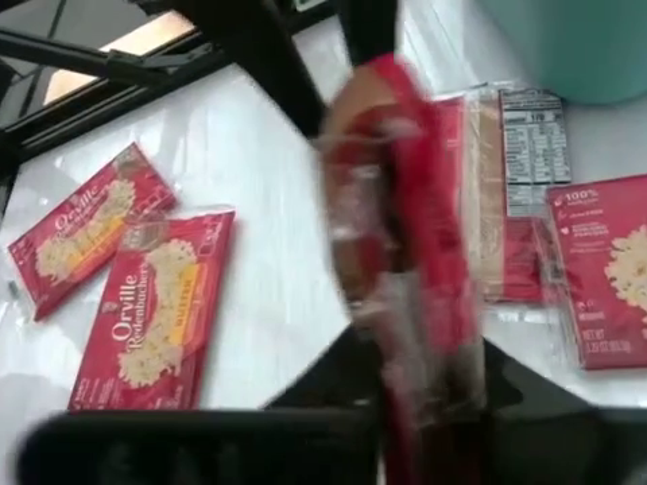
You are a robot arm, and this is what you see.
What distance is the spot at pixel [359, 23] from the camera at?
103 millimeters
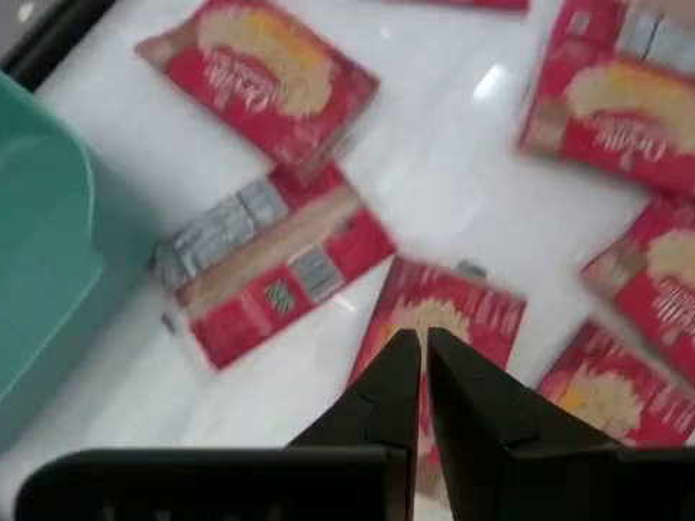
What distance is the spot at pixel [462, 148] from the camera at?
362 millimeters
